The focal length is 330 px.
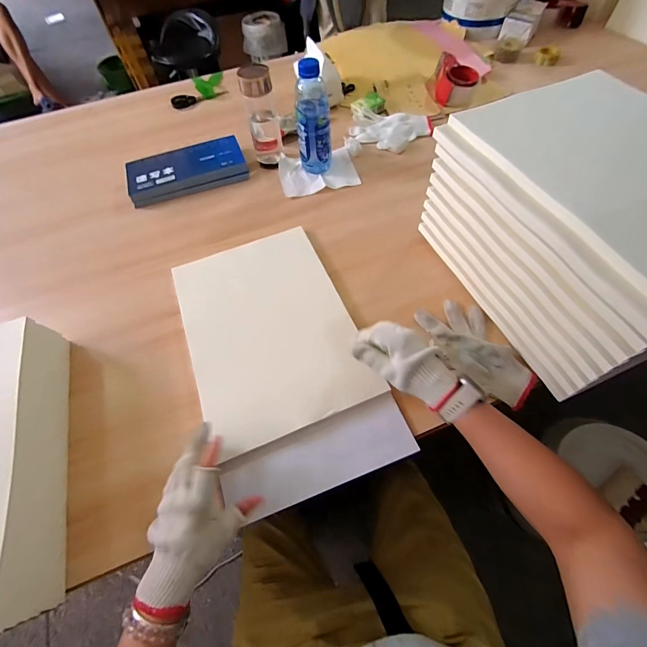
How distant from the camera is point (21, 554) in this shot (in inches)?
13.88

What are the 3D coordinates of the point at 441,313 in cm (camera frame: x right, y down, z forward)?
(19.2, -1.6, 54.4)

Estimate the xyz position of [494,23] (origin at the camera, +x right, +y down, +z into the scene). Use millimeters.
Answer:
(524, -920, 1018)

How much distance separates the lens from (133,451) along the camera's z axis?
0.47m

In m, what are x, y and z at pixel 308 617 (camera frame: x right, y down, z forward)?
(-0.022, 0.431, 0.488)

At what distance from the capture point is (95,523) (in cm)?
42.6

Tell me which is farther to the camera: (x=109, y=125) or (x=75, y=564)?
(x=109, y=125)

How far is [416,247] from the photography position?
0.61 metres

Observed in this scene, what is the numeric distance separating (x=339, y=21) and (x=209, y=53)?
3.113 ft

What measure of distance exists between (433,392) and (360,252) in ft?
1.07

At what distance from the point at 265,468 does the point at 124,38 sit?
2.55m

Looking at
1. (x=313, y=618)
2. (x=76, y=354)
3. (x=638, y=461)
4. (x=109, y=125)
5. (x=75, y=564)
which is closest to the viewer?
(x=75, y=564)

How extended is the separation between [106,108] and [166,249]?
573 mm

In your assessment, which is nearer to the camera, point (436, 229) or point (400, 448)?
point (400, 448)

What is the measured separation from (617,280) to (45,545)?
68.0cm

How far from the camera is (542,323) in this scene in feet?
1.43

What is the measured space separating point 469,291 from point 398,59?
2.642 ft

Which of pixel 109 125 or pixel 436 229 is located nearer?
pixel 436 229

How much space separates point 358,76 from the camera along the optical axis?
36.92 inches

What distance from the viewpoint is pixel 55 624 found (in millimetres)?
944

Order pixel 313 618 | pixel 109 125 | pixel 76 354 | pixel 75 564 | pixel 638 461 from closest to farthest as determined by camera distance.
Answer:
pixel 75 564, pixel 313 618, pixel 76 354, pixel 638 461, pixel 109 125

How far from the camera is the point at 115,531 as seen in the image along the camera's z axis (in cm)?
42.2

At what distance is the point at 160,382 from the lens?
52.0 centimetres
